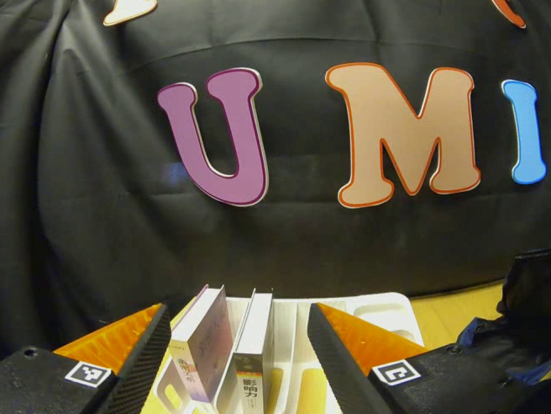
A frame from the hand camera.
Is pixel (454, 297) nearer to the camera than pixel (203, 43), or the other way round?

Pixel (203, 43)

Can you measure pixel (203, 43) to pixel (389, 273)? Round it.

Approx. 0.75 meters

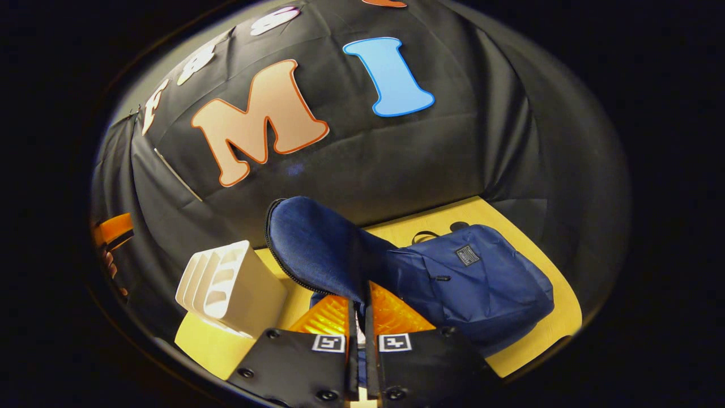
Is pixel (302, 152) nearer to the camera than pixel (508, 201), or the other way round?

Pixel (302, 152)

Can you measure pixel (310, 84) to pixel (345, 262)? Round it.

Approx. 0.46 meters

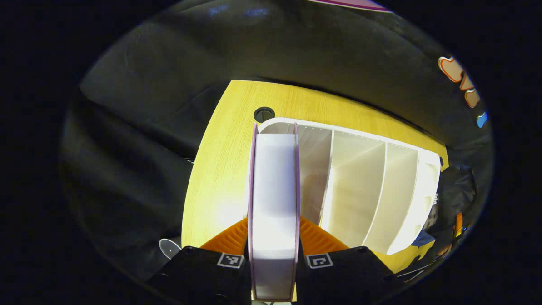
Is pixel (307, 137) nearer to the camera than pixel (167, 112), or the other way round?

Pixel (307, 137)

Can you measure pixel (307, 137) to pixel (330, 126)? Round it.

Approx. 0.03 meters

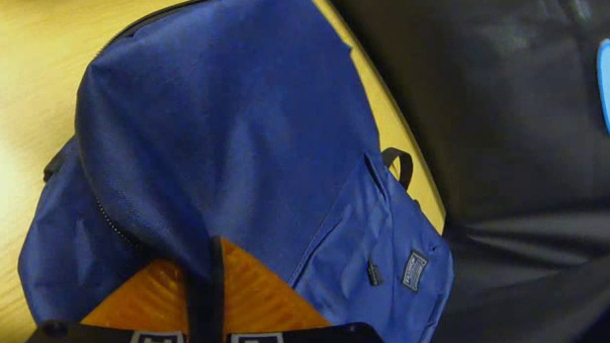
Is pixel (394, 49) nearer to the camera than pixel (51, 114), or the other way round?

Pixel (51, 114)

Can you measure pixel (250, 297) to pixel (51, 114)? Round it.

Approx. 0.14 meters

